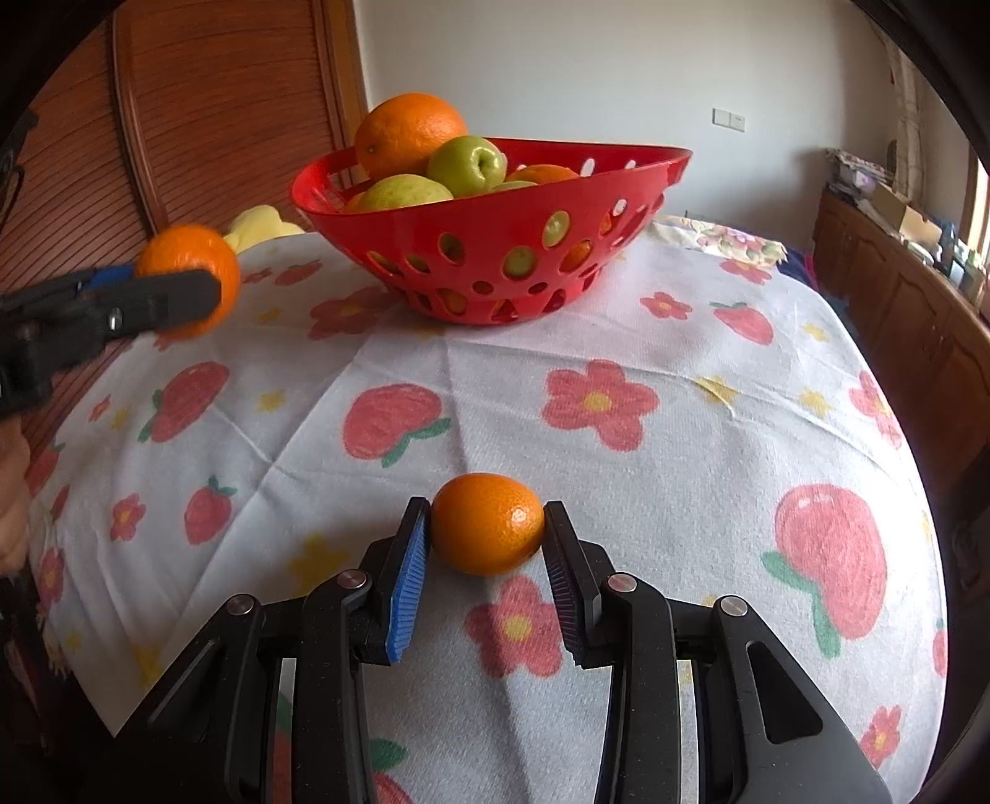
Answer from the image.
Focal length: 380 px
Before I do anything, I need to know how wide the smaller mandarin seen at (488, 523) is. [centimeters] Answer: About 3.3 centimeters
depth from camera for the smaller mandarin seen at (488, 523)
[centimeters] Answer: About 10.3 centimeters
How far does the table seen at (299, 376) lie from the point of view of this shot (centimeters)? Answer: About 20.3 centimeters
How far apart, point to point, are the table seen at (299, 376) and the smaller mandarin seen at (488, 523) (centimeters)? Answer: About 15.6 centimeters
